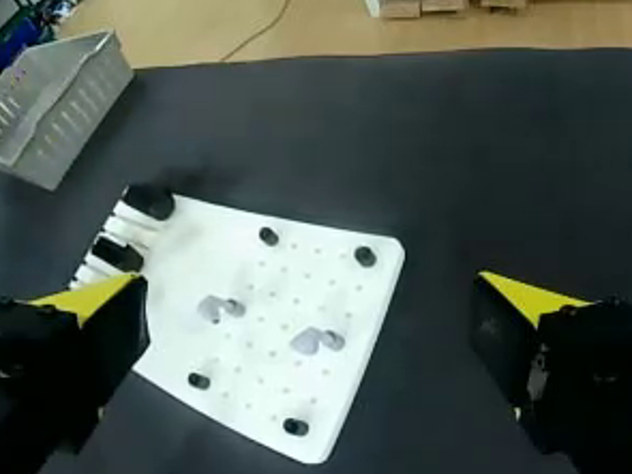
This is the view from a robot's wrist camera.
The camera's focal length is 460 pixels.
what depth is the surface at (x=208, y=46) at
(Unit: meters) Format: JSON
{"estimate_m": 2.090}
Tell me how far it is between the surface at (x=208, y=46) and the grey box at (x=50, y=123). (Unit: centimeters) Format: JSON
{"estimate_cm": 180.5}
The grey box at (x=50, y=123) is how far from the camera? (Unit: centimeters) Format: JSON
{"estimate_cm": 49.3}
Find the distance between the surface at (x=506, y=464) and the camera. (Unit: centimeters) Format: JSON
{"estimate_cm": 21.4}
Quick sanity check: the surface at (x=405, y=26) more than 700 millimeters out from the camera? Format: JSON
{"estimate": true}
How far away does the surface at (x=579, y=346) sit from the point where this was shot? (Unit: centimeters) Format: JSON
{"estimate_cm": 6.8}
